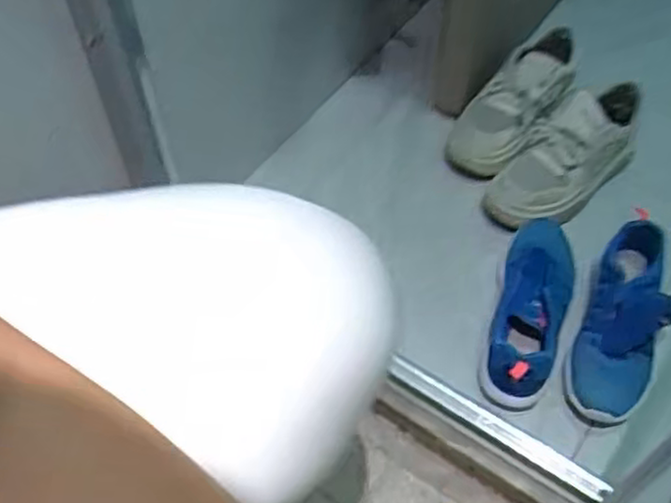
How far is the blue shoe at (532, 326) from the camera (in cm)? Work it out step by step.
Edges: (551, 221), (507, 410)
Real size parallel to the image plane: about 24.3 cm
Size in the image = sqrt((551 - 507)^2 + (410 - 221)^2) = 194 px
Focal length: about 740 px
Depth = focal length * real size / size in the image = 740 * 24.3 / 194 = 92.7 cm
